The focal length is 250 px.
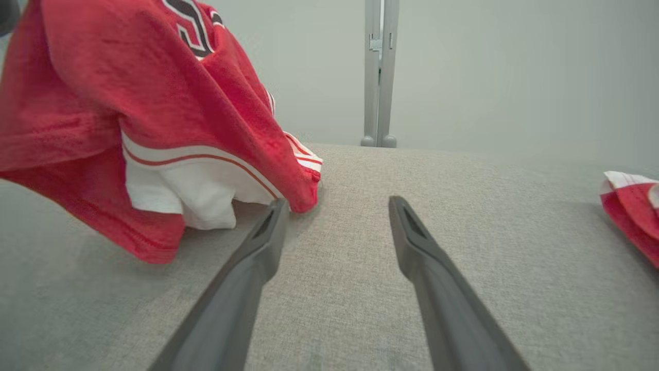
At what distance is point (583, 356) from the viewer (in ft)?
0.47

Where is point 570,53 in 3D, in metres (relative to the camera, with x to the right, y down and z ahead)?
(0.468, -0.254, 0.468)

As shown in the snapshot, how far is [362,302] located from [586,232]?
22.3cm

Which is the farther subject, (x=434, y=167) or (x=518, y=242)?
(x=434, y=167)

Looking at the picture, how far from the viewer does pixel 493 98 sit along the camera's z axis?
0.57m

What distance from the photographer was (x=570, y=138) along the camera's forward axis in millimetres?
542

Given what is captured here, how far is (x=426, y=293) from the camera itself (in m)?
0.07

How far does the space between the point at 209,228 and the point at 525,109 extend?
2.190 feet

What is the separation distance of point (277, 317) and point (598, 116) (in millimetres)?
715

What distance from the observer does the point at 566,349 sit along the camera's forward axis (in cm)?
14.9

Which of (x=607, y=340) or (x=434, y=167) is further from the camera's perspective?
(x=434, y=167)

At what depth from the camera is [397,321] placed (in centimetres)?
16.9

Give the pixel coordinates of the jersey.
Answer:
[128,103]

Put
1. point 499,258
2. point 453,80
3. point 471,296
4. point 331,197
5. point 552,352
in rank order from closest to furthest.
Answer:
point 471,296 → point 552,352 → point 499,258 → point 331,197 → point 453,80

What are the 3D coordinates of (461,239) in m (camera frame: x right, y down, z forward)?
(0.118, 0.049, 0.224)

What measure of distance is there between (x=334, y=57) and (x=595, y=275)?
608 millimetres

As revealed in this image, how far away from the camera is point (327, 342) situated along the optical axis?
0.530 ft

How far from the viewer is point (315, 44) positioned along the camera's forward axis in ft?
1.99
